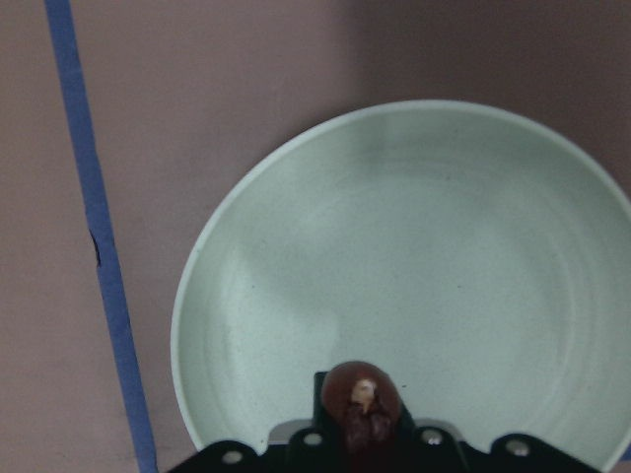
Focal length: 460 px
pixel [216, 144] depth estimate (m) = 0.194
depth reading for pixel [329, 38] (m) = 0.186
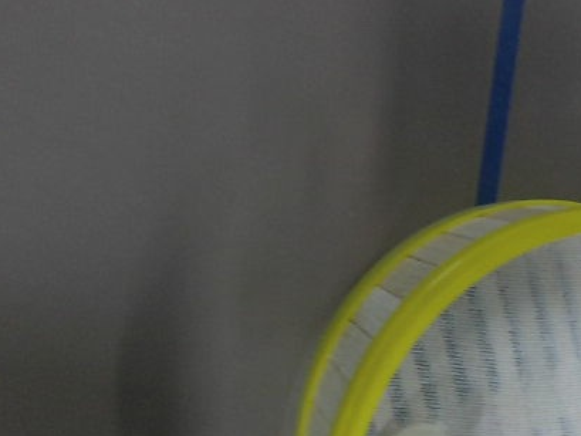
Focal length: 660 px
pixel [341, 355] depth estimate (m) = 0.258
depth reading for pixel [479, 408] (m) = 0.263
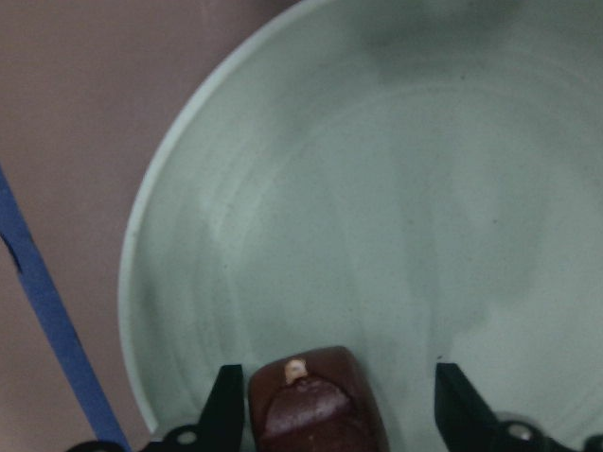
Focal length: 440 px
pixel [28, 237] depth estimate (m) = 0.146
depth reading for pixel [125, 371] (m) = 0.161
